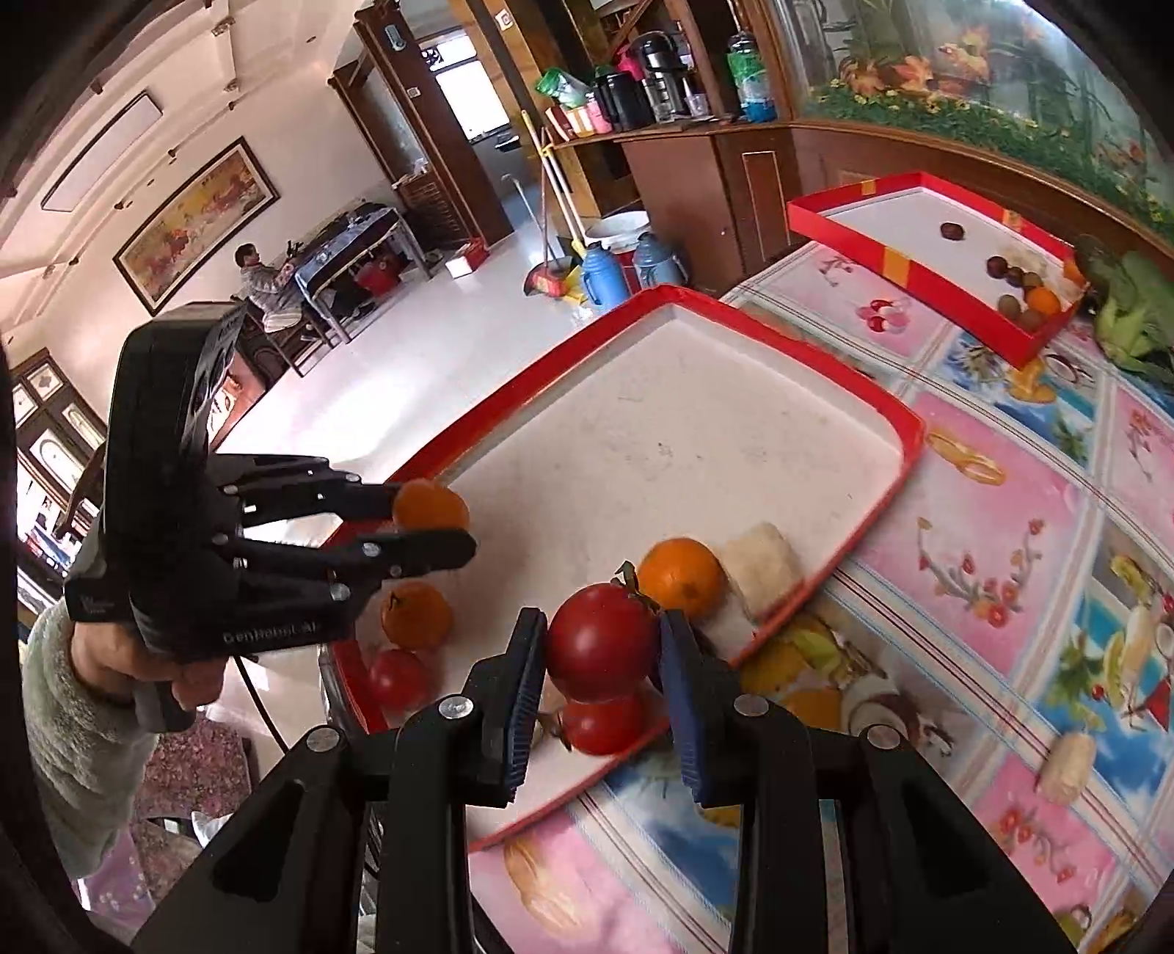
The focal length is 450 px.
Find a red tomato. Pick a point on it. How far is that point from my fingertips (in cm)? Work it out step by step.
Where the fingertips would meet: at (603, 629), depth ≈ 12.9 cm
Red tomato: at (601, 641), depth ≈ 10.9 cm
Ahead = object depth - fingertip depth = 10.9 - 12.9 = -2.0 cm
Right of the fingertips ≈ -0.1 cm
Down from the fingertips ≈ -0.3 cm
Distance = sqrt(ahead^2 + right^2 + down^2) = sqrt((-2.0)^2 + (-0.1)^2 + (-0.3)^2) = 2.0 cm
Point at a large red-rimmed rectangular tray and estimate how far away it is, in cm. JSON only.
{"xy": [679, 419], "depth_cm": 25.2}
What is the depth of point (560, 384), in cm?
28.6
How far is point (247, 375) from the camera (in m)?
2.95
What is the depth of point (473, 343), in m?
2.11
